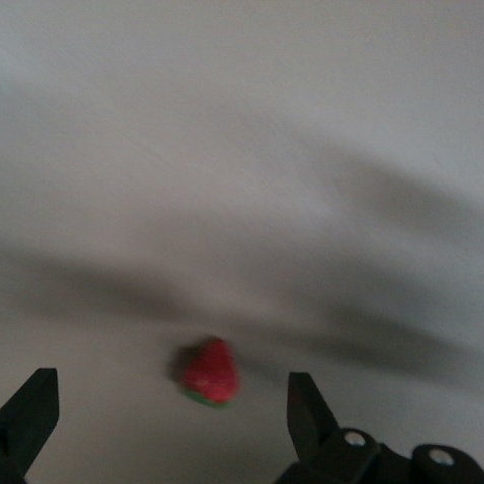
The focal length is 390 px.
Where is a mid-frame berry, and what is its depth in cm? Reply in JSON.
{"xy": [210, 371], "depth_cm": 20.4}
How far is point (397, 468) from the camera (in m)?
0.100
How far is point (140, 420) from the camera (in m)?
0.235
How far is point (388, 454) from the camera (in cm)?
10.5
